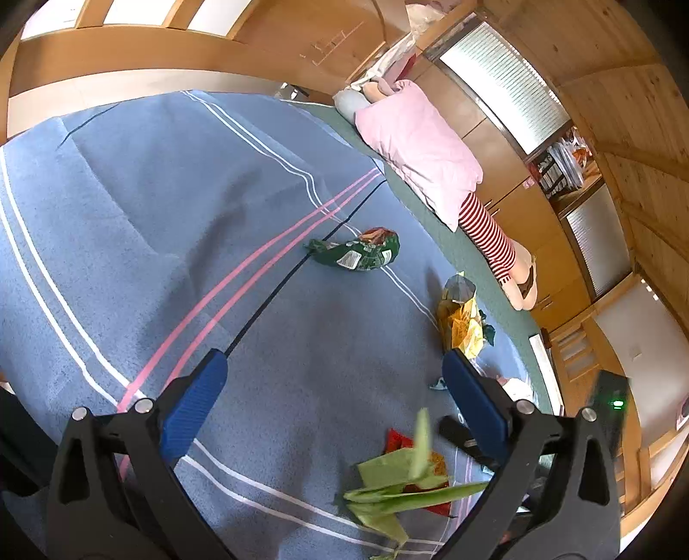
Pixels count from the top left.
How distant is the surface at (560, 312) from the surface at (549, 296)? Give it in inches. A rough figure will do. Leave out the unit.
7
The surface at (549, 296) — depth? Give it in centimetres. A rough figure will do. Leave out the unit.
129
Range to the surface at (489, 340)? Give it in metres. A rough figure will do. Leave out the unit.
0.38
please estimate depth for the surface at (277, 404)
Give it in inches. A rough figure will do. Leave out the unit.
6
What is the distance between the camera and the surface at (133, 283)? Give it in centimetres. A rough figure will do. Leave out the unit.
13
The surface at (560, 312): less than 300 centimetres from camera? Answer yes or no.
Yes
